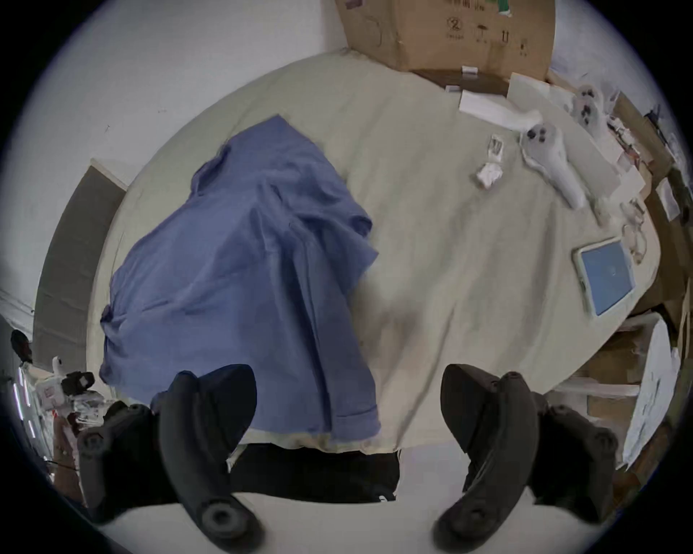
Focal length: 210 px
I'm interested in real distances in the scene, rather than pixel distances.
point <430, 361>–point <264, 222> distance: 20.6 centimetres
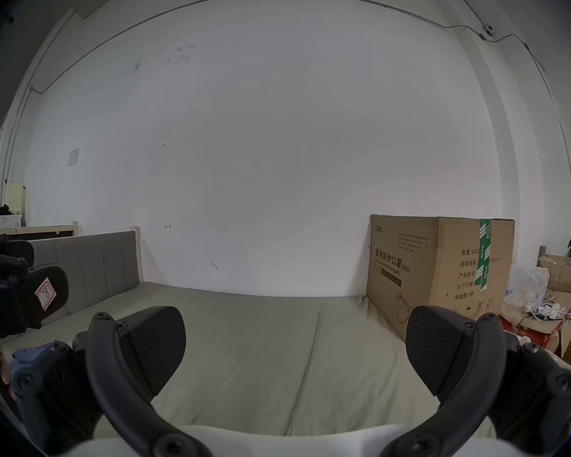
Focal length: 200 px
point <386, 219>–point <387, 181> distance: 30.2 centimetres
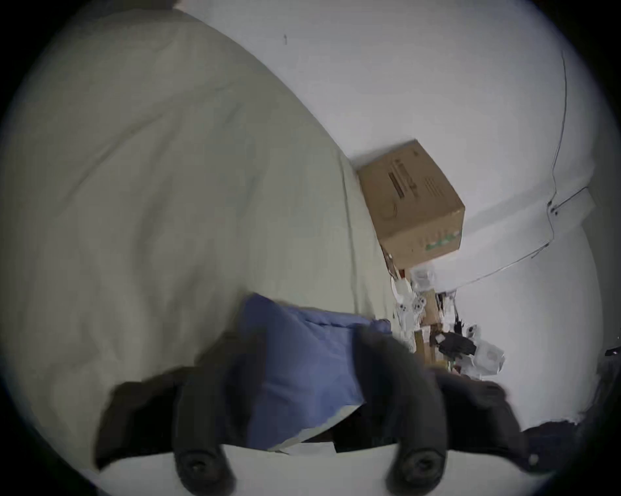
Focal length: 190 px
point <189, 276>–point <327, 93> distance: 104.3 centimetres
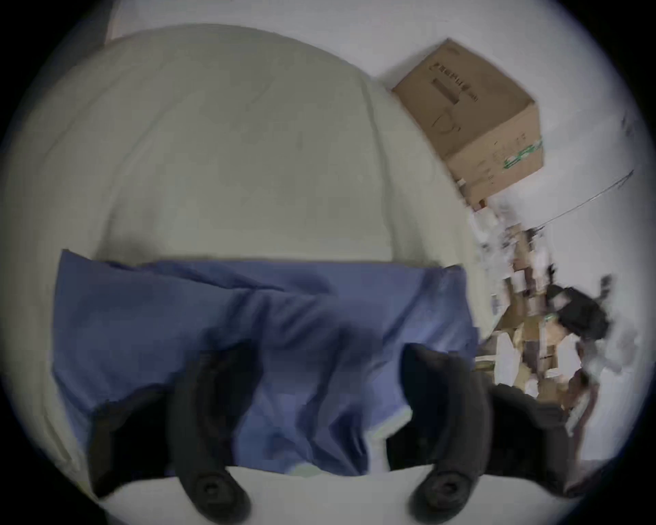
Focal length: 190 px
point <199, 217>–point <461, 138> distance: 82.0 centimetres
